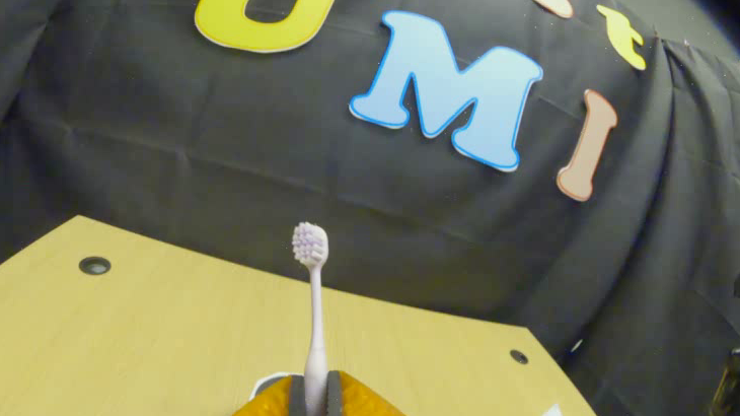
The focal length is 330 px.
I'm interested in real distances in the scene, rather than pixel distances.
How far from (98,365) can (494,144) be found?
87.0 cm

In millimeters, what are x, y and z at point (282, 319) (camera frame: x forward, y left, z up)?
(548, 157, -232)

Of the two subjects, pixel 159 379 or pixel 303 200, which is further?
pixel 303 200

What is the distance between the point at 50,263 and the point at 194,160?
15.67 inches

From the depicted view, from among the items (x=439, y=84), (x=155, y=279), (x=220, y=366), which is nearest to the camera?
(x=220, y=366)

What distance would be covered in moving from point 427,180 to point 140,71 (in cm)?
71.9

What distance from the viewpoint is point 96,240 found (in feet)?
1.708

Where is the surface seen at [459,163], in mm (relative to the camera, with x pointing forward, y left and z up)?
(732, -211, 118)

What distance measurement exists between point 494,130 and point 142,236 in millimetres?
880

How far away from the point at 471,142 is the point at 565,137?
25.6 centimetres

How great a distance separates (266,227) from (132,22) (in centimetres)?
68.2

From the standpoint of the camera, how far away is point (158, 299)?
44.4cm

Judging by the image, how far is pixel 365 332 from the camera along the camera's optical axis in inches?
23.88

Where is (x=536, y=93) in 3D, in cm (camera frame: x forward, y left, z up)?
(66.0, -40.9, 31.3)

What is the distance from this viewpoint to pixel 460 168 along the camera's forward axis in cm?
73.7

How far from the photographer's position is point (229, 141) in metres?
0.632

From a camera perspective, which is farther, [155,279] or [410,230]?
[410,230]

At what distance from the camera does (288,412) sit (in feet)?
0.299

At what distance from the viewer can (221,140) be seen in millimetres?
627

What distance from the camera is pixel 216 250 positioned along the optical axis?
69.0cm

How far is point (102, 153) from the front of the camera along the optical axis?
57.0 cm

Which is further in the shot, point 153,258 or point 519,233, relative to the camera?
point 519,233

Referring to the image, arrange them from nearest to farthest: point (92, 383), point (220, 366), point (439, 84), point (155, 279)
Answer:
point (92, 383) → point (220, 366) → point (155, 279) → point (439, 84)
